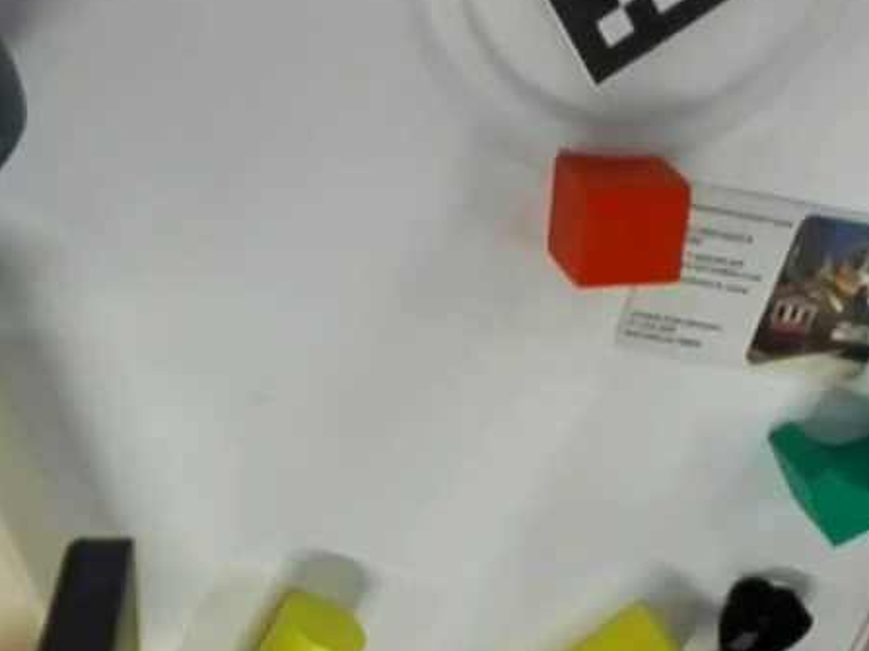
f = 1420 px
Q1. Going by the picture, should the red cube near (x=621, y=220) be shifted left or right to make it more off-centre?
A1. right

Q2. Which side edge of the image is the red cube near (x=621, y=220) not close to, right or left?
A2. left

